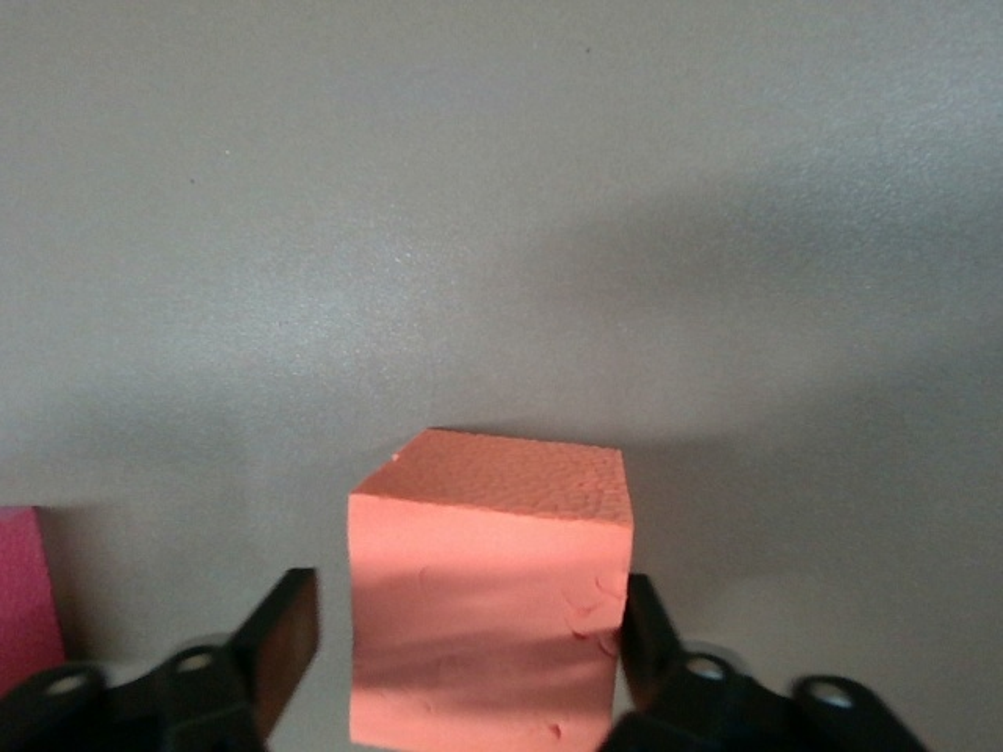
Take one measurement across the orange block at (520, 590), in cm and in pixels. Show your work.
Actual span: about 5.8 cm
Opposite edges: (353, 590), (624, 590)
Span in pixels = 624 - 353 = 271 px
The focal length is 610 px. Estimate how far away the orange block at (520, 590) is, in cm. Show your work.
Depth = focal length * actual span / span in pixels = 610 * 5.8 / 271 = 13.1 cm
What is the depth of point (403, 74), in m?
0.169
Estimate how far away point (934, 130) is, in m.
0.154
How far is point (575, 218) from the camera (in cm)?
17.0
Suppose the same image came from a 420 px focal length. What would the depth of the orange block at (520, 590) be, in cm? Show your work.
Depth = focal length * actual span / span in pixels = 420 * 5.8 / 271 = 9.0 cm
